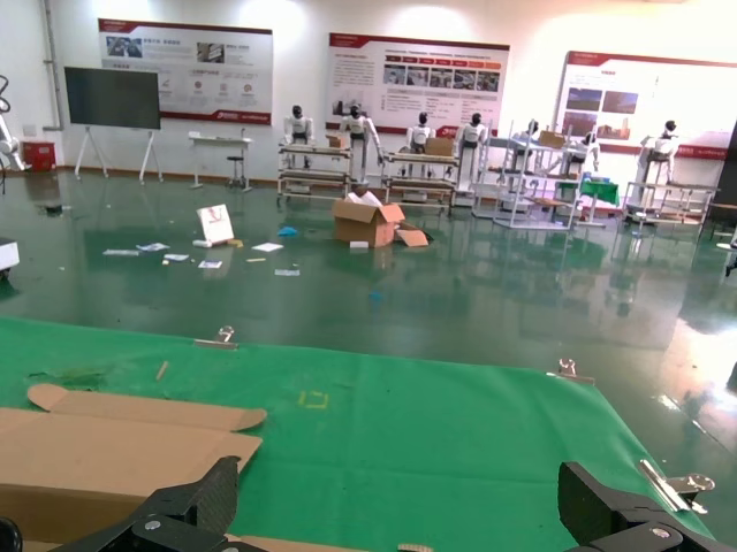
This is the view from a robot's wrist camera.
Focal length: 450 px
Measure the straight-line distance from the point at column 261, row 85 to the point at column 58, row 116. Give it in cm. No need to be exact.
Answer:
The segment joining the point at column 261, row 85 and the point at column 58, row 116 has a length of 309 cm.
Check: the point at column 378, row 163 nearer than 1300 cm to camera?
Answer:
yes
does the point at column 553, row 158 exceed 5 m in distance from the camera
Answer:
yes
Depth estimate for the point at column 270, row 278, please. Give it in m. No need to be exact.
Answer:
The depth of the point at column 270, row 278 is 3.53 m.
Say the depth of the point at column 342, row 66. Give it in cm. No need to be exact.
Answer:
From the viewpoint of this photo, the point at column 342, row 66 is 663 cm away.
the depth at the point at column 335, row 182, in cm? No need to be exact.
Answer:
Looking through the camera, the point at column 335, row 182 is about 649 cm away.
